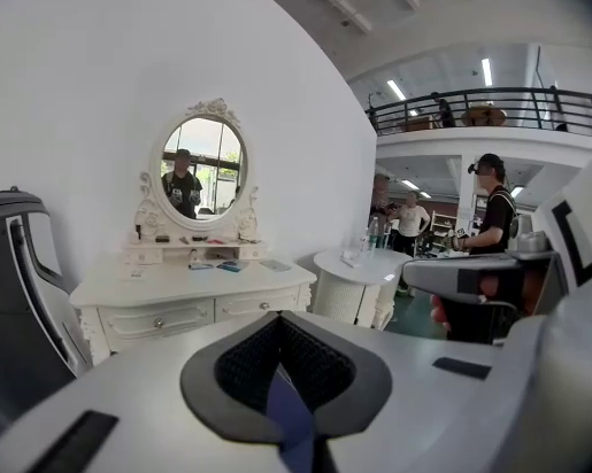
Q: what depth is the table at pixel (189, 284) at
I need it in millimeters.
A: 556
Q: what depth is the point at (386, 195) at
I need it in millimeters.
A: 2325
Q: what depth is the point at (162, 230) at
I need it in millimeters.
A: 715
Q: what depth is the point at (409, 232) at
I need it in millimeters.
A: 2550
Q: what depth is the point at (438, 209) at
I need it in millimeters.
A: 5558
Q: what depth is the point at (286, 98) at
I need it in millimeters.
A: 977
